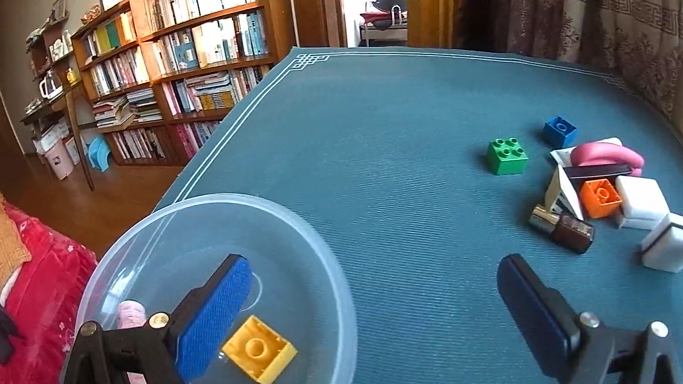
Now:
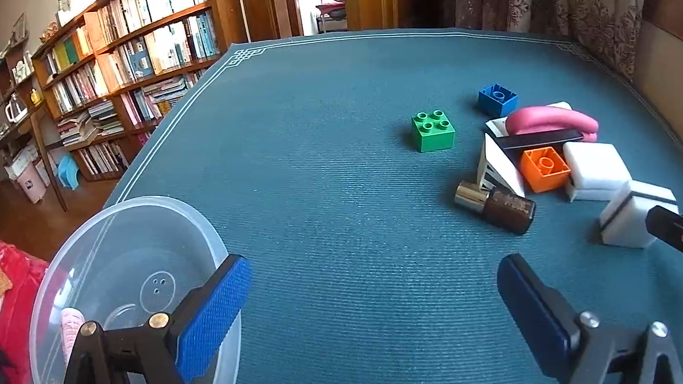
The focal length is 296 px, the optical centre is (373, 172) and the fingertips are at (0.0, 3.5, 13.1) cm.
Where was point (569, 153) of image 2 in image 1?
[620, 186]
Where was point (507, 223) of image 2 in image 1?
[571, 244]
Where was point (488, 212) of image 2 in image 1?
[557, 233]
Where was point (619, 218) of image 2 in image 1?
[659, 245]
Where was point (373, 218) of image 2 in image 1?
[456, 232]
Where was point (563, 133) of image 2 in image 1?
[616, 167]
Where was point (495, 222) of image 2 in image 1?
[561, 242]
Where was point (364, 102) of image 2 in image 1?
[436, 120]
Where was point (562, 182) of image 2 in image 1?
[614, 210]
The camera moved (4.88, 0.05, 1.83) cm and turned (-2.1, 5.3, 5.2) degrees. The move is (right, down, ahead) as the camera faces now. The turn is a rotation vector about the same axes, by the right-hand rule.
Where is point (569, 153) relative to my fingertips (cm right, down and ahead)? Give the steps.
In image 1: (620, 186)
Lens distortion: too large to triangulate
Depth: about 20.7 cm
Right of the camera: about 16.3 cm
Down from the camera: about -1.5 cm
Offset = (right, down, depth) - fingertips = (16.3, -1.5, 20.7) - (0.0, 3.5, 13.1) = (16.3, -5.0, 7.6) cm
Would the fingertips close on that exact spot? no
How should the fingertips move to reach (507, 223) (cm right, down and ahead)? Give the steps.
In image 1: (571, 244)
Lens distortion: too large to triangulate
Depth: about 18.8 cm
Right of the camera: about 9.3 cm
Down from the camera: about 3.6 cm
Offset = (right, down, depth) - fingertips = (9.3, 3.6, 18.8) - (0.0, 3.5, 13.1) = (9.3, 0.1, 5.7) cm
Would the fingertips close on that exact spot? no
